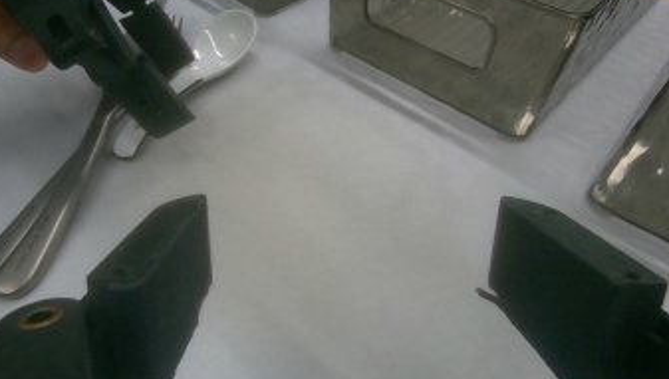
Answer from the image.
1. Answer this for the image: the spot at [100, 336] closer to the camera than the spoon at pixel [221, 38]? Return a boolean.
true
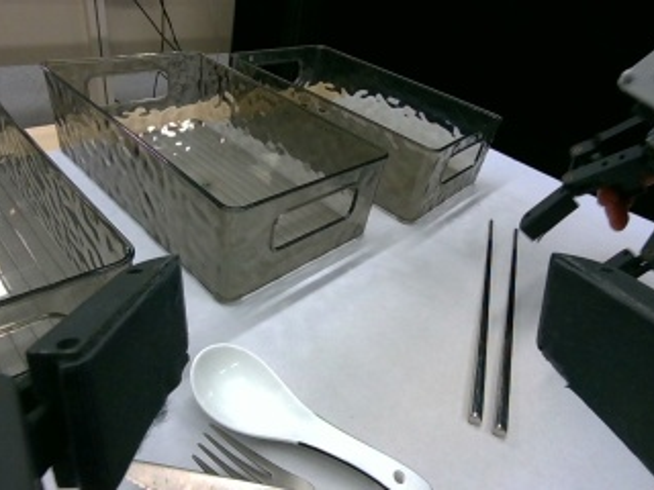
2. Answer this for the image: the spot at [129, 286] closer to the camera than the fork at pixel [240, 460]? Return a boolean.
true
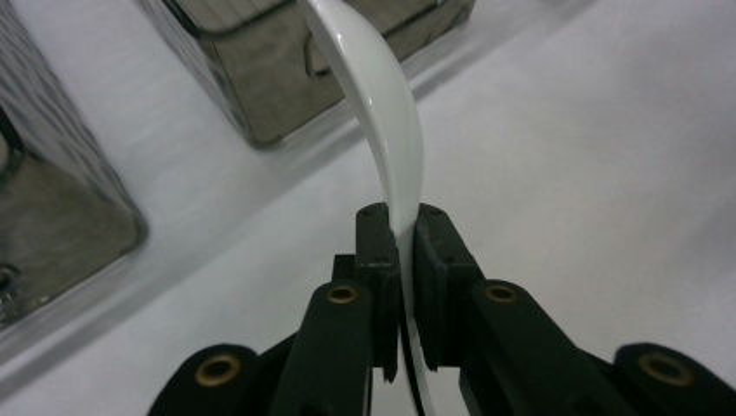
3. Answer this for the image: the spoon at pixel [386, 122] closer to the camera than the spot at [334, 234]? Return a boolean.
true
